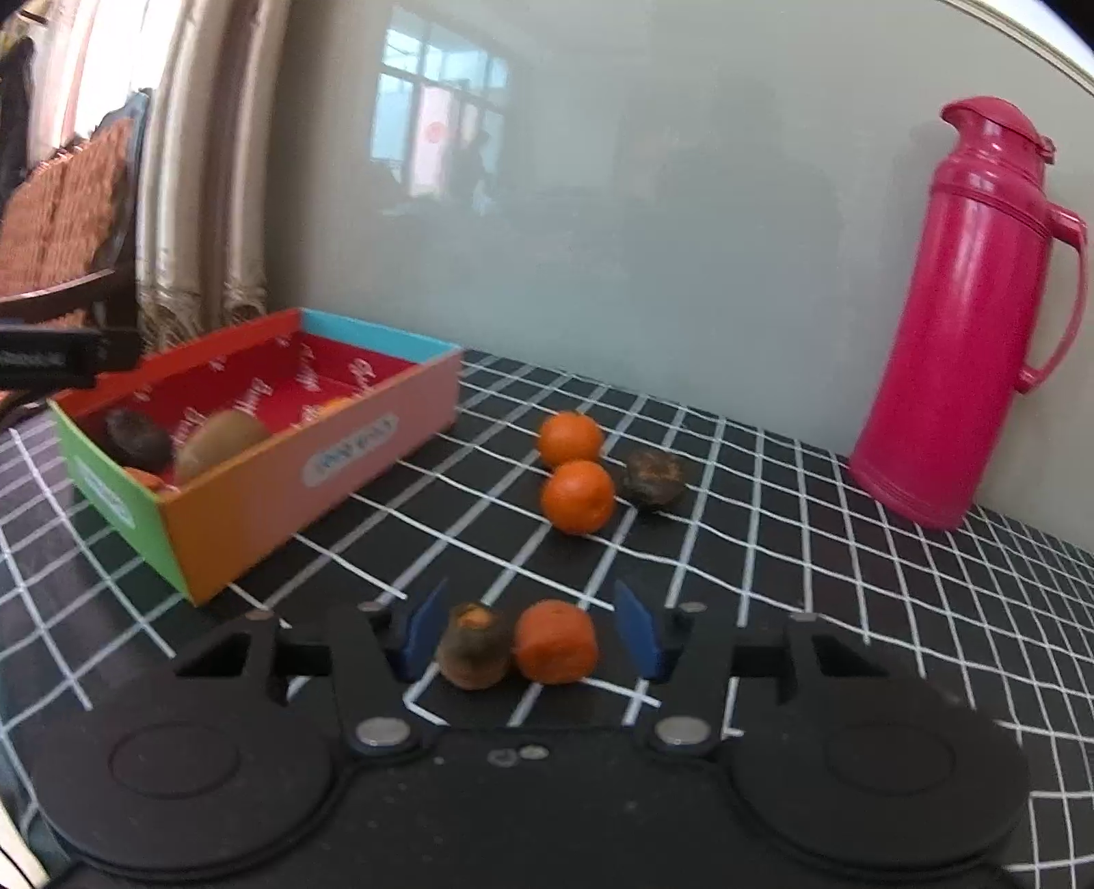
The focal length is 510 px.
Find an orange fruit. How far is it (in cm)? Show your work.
Position in the image: (579, 495)
Edges: (578, 460), (578, 535)
Span in pixels = 535 - 460 = 75 px
Actual span: about 4.0 cm
Depth = focal length * actual span / span in pixels = 510 * 4.0 / 75 = 27.2 cm
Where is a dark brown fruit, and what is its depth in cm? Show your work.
Position in the image: (655, 479)
Edges: (624, 476), (686, 482)
Span in pixels = sqrt((686 - 624)^2 + (482 - 476)^2) = 62 px
Actual span: about 3.9 cm
Depth = focal length * actual span / span in pixels = 510 * 3.9 / 62 = 32.1 cm
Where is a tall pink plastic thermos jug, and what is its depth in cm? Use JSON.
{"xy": [955, 371], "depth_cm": 30.2}
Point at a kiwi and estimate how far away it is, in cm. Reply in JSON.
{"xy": [230, 433], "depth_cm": 23.0}
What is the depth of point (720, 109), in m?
0.380
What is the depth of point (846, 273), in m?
0.398
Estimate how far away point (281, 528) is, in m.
0.229
